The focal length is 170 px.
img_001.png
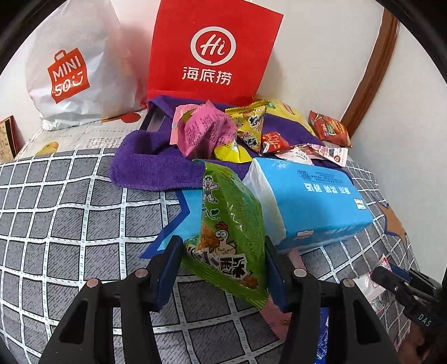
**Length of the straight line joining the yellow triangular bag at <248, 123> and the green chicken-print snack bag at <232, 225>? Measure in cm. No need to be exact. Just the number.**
19

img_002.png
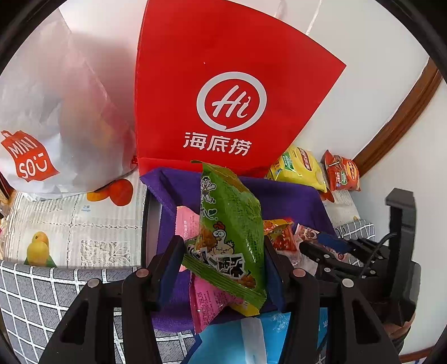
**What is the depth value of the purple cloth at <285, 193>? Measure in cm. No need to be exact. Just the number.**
33

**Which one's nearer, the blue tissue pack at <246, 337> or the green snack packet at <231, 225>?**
green snack packet

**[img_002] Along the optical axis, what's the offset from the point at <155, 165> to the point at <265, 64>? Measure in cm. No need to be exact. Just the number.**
-10

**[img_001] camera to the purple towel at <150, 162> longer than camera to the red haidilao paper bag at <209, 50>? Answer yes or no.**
No.

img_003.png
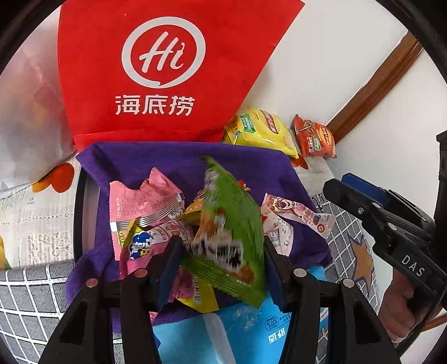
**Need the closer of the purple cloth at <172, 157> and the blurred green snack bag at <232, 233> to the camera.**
blurred green snack bag

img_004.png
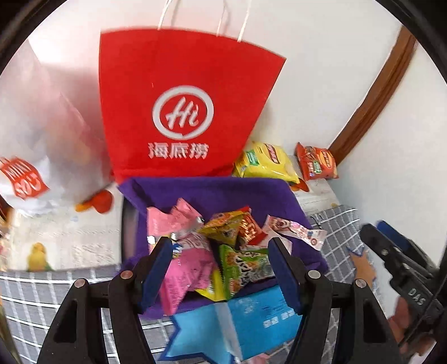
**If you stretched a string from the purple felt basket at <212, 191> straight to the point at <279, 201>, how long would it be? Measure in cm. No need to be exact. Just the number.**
15

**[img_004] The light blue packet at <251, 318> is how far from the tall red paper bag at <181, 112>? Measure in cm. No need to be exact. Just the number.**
28

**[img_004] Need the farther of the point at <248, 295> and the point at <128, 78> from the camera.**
point at <248, 295>

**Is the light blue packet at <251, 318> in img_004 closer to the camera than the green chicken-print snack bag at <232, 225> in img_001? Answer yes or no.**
No.

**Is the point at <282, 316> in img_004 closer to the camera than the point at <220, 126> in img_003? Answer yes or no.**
Yes.

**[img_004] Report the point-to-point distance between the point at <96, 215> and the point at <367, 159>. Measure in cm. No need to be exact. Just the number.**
78

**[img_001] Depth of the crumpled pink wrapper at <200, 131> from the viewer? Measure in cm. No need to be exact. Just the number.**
16

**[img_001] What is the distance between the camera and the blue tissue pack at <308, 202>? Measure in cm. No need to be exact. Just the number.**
14

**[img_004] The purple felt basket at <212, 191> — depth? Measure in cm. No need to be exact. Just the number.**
33

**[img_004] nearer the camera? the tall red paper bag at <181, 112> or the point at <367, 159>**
tall red paper bag at <181, 112>

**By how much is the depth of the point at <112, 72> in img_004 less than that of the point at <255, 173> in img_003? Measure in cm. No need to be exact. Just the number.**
16

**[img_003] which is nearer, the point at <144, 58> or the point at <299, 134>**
point at <144, 58>

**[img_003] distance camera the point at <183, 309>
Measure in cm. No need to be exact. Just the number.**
12

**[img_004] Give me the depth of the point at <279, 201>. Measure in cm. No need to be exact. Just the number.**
37

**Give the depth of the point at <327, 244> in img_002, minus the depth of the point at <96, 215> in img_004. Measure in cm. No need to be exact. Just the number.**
-3

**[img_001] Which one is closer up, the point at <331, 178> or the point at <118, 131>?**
point at <331, 178>

